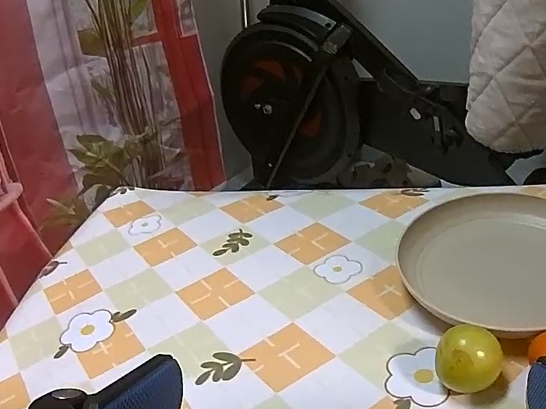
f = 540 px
Q: Would the beige plate at pixel (x=512, y=264) be cut away before the middle if you cropped the photo bit by bit from its left side?
A. no
B. yes
A: A.
Q: If you read the photo like a line of Hebrew text, does the beige plate at pixel (x=512, y=264) come after or before the middle?
A. after
B. before
A: B.
